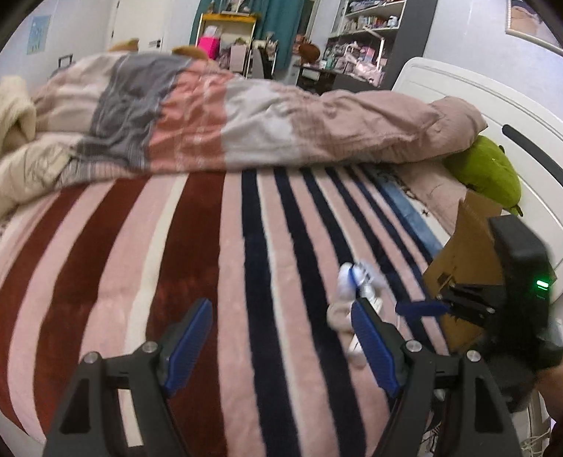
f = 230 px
Question: Is the surface at <337, 209> farther from the camera than the surface at <289, 297>?
A: Yes
B: No
Answer: A

Question: If you measured from the camera, would the surface at <409, 226> or the surface at <170, 216> be closer?
A: the surface at <409, 226>
B: the surface at <170, 216>
Answer: B

Question: Between the surface at <216, 125> and the surface at <409, 226>, how far is it?
A: 46.2 centimetres
B: 162.6 centimetres
C: 70.3 centimetres
D: 106.9 centimetres
Answer: A

Question: Estimate how far from the lens the surface at <219, 285> is.
A: 24.6 centimetres
B: 39.9 centimetres
C: 64.8 centimetres
D: 105.1 centimetres
Answer: A

